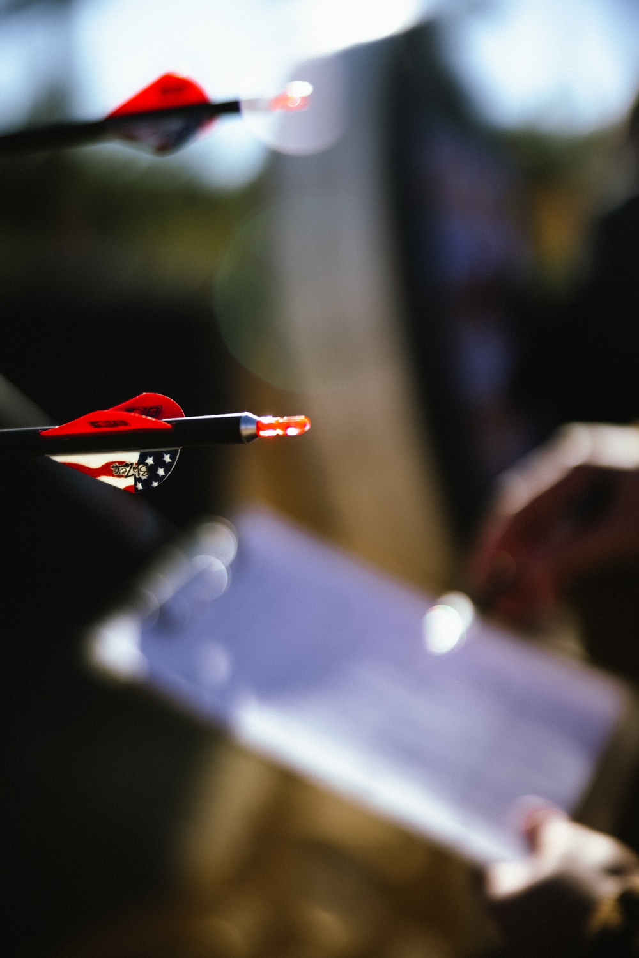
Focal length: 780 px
Query: What's the overall length of the red vane at (x=107, y=424)? I need it in inches.
Result: 2.0 inches.
